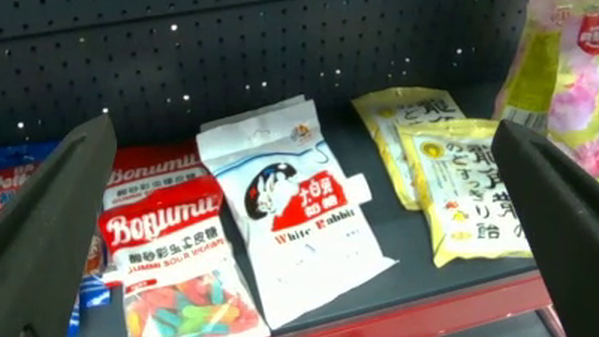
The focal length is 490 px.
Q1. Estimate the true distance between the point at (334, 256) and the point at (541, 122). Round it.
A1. About 12 in.

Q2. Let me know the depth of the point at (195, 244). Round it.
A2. About 18 in.

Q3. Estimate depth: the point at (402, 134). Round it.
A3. About 23 in.

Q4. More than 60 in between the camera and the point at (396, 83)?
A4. No.

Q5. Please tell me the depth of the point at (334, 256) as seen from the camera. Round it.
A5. About 19 in.

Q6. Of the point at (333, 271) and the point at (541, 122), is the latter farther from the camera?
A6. Yes.

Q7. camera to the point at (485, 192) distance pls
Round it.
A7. About 21 in.

